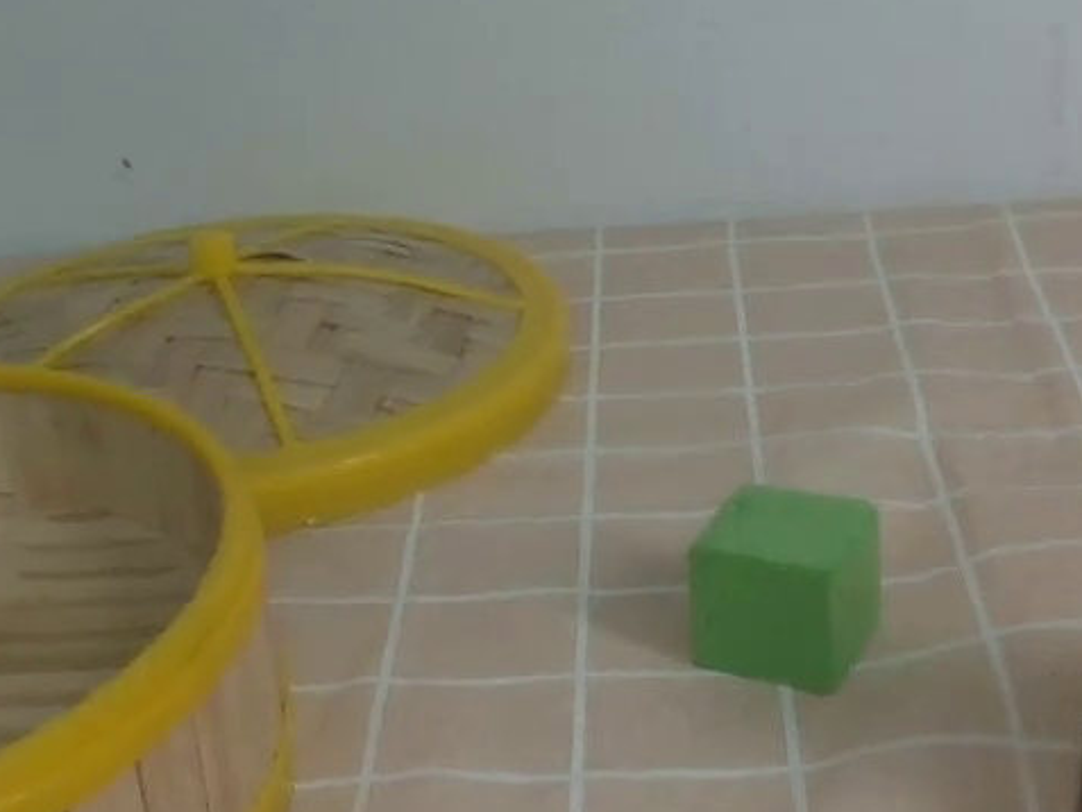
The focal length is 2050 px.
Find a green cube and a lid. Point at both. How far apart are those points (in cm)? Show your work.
Green cube: pixel (783, 586), depth: about 47.4 cm
Lid: pixel (261, 354), depth: about 62.6 cm
Gap across the image: about 14.1 cm
Depth gap = 62.6 - 47.4 = 15.2 cm
Distance = sqrt(gap across the image^2 + depth gap^2) = sqrt(14.1^2 + 15.2^2) = 20.7 cm
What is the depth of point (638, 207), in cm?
77.1
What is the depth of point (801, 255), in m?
0.722
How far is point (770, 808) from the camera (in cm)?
44.5
